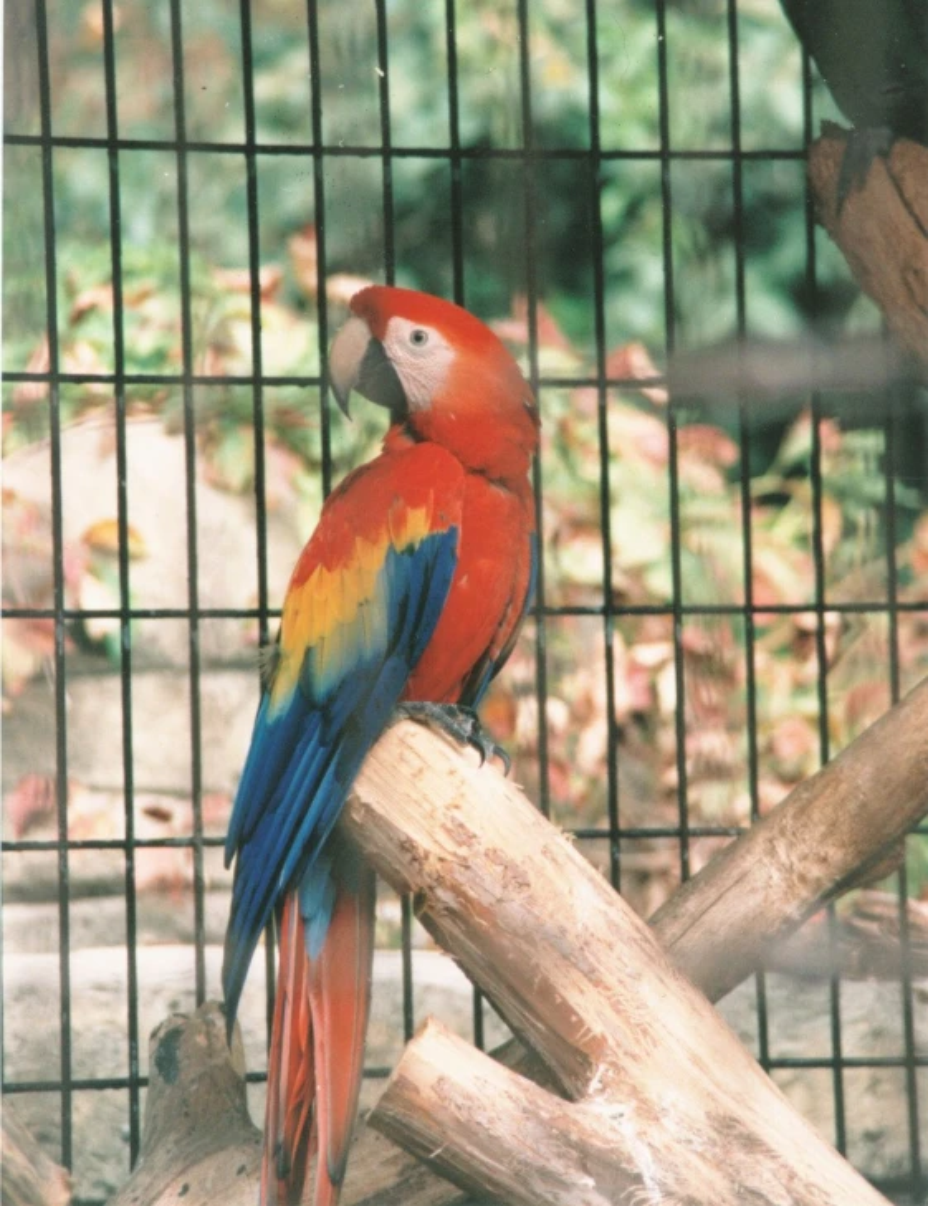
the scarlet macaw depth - 1.4 m.
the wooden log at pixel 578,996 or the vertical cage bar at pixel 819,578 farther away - The vertical cage bar.
